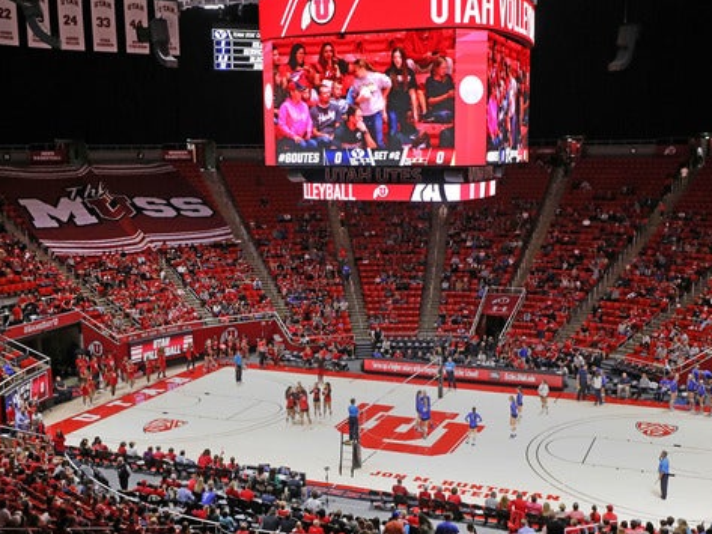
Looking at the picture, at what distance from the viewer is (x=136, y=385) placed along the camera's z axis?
1235 inches

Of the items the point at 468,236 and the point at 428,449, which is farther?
the point at 468,236

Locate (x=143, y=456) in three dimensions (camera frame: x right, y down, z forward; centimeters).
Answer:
(-561, 502, 2146)

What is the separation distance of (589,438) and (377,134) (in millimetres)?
11080

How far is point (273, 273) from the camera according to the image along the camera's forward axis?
129ft

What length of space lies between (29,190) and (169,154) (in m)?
8.56

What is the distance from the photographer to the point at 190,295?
120 feet

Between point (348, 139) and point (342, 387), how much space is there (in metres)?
12.2

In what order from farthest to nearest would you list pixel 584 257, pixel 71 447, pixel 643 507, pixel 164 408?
pixel 584 257 → pixel 164 408 → pixel 71 447 → pixel 643 507

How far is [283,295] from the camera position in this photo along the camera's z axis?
1500 inches

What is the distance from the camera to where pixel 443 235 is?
4098cm

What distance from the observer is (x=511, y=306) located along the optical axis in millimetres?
35541

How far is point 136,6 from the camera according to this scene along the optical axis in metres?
38.9

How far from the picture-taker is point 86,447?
2160 cm

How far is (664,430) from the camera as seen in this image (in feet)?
80.7

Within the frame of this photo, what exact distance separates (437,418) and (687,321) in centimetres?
1113

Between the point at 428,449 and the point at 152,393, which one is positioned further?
the point at 152,393

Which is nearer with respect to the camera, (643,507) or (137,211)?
(643,507)

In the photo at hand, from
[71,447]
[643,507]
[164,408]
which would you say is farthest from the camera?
[164,408]

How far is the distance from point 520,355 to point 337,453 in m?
10.8

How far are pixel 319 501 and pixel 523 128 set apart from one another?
12.3 metres

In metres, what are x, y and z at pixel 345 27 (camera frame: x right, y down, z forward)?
(-0.27, -6.24, 21.19)

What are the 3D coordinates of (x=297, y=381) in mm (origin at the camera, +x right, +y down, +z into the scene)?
(-2293, 4473, 31710)
